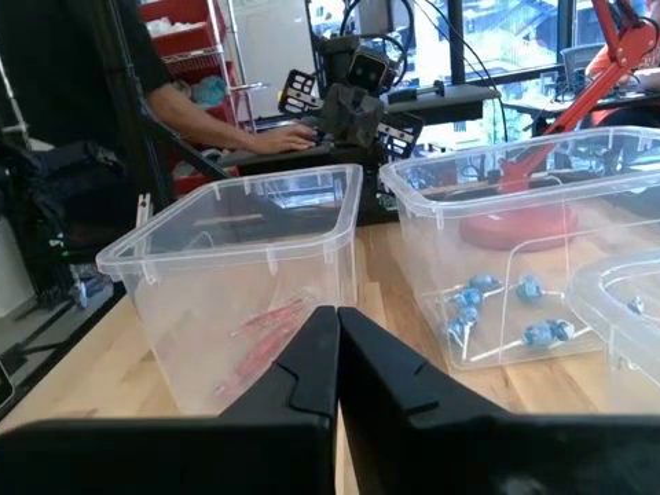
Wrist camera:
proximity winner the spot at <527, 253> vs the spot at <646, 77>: the spot at <527, 253>
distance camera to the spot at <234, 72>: 2.3 m
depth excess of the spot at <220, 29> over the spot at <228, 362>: 1.9 m
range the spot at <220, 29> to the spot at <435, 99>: 1.5 m
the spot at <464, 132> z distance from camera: 1.3 m
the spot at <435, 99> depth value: 1.2 m
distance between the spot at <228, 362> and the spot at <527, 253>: 0.2 m
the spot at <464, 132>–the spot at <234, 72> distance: 1.5 m
